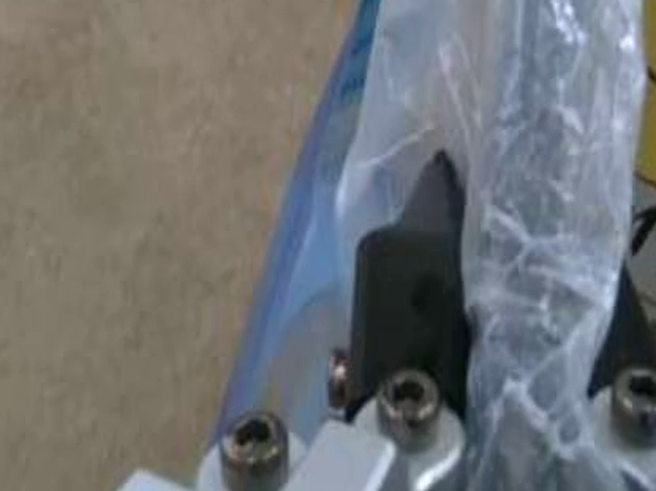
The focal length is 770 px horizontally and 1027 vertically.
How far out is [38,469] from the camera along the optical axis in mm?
441

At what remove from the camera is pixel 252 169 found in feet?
1.75

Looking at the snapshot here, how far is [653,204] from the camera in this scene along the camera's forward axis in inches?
8.95

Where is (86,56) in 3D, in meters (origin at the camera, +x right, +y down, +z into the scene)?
(-0.169, -0.101, 0.567)

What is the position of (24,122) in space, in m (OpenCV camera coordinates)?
(-0.200, -0.062, 0.537)

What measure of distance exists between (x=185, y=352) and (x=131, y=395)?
0.04 metres

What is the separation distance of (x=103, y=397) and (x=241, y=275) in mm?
98

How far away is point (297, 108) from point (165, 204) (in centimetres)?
10.9

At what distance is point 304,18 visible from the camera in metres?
0.60

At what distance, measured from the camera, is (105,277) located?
0.49 meters

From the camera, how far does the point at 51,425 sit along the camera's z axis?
45.1cm

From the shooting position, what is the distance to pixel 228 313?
0.49m

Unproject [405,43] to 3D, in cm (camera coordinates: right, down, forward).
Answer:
(1.5, -2.7, 13.8)

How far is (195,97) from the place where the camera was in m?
0.56

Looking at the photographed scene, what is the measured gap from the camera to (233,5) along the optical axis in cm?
59.8
